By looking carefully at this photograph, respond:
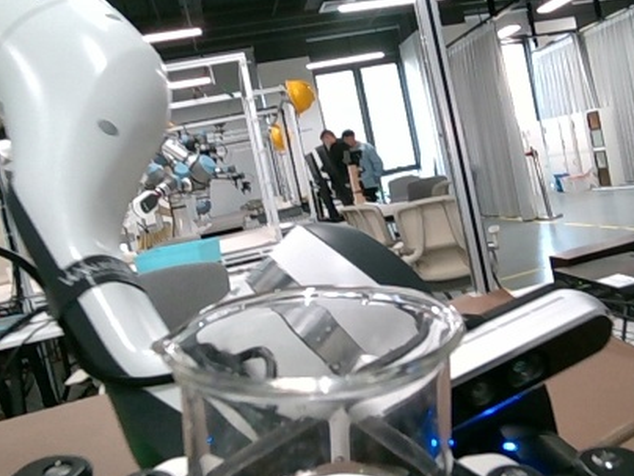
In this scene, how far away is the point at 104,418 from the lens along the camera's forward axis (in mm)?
1124

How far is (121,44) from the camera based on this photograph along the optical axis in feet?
1.38

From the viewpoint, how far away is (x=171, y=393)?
0.31m

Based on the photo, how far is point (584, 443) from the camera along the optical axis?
2.065ft

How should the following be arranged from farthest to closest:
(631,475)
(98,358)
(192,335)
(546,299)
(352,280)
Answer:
(98,358), (352,280), (546,299), (192,335), (631,475)

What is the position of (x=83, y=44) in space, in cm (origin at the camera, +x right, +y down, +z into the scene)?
(-15.3, -12.8, 41.0)

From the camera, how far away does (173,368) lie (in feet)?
0.36

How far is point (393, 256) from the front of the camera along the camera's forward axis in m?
0.27

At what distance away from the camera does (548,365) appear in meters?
0.19

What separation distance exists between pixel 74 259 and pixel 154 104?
0.13 meters

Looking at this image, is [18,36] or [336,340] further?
[18,36]

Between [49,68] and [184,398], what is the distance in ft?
1.17

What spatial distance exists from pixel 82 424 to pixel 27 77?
864 mm

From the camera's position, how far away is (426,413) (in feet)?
0.35

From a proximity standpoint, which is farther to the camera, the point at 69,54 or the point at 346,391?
the point at 69,54

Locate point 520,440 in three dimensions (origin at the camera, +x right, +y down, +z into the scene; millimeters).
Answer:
(66, 66, 195)

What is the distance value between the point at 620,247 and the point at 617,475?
1326 millimetres

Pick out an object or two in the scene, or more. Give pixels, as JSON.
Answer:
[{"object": "beaker", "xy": [327, 423]}]
